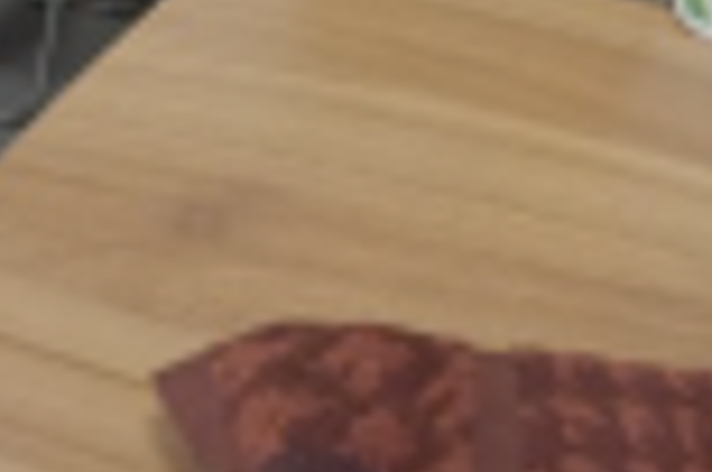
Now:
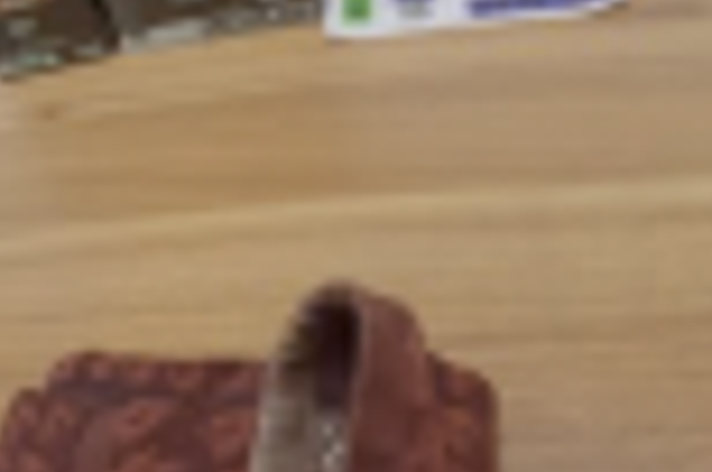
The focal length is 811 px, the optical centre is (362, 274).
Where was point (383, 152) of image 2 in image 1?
out of view
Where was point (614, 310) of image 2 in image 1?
out of view
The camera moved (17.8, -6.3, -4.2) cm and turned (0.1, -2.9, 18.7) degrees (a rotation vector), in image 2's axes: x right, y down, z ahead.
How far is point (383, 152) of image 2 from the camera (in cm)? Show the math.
In image 1: out of view, so can't triangulate
Depth ≈ 39.7 cm
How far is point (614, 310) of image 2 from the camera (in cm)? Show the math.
In image 1: out of view, so can't triangulate
Depth ≈ 30.2 cm
